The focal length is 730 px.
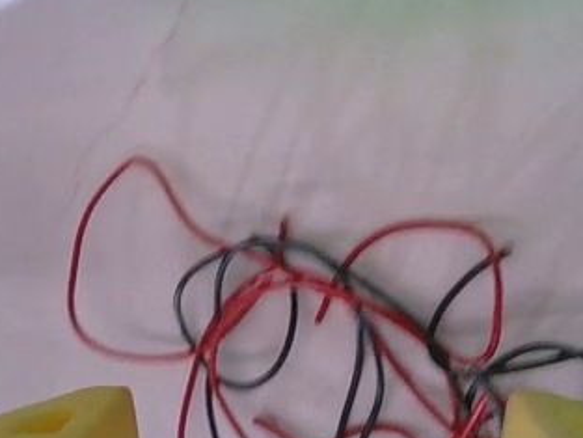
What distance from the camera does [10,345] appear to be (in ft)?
1.274

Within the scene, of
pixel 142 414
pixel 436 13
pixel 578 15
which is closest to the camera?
pixel 578 15

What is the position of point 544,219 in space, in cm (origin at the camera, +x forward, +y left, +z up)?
(28.7, -10.0, 0.0)

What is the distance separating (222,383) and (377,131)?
136 millimetres

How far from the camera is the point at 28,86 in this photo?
14.80 inches

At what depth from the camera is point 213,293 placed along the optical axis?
1.126 ft

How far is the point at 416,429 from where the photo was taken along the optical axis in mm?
312

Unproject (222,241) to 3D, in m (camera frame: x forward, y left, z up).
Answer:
(0.339, 0.031, -0.010)

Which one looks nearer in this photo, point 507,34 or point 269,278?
point 507,34

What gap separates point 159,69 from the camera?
34.7cm

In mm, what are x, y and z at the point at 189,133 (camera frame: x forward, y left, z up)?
(343, 48, 41)

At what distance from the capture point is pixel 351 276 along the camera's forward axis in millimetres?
316

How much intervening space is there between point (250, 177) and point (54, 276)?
119 mm

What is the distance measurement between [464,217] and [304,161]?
0.074 metres

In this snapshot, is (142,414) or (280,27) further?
(142,414)

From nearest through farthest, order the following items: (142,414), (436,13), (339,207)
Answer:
(436,13)
(339,207)
(142,414)

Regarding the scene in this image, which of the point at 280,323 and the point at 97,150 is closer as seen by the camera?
the point at 280,323

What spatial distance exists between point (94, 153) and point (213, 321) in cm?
10.3

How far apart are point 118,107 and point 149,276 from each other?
0.275ft

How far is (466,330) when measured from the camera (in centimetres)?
30.1

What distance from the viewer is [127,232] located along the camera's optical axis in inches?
14.11

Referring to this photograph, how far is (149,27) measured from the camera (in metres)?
0.348

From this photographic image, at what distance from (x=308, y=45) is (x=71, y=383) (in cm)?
20.5
